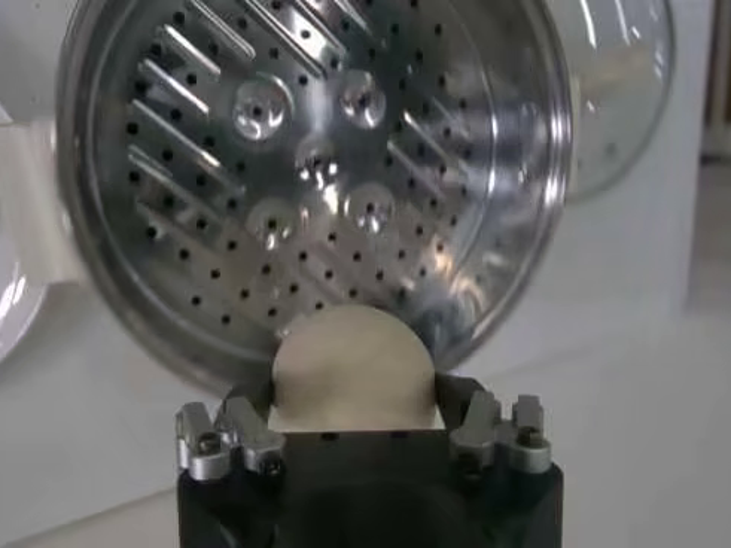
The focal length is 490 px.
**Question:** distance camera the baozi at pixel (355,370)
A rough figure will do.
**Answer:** 229 mm

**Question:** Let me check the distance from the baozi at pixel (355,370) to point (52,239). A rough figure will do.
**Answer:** 168 mm

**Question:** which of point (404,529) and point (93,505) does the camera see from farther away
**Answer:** Point (93,505)

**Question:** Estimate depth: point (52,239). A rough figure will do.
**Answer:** 244 mm

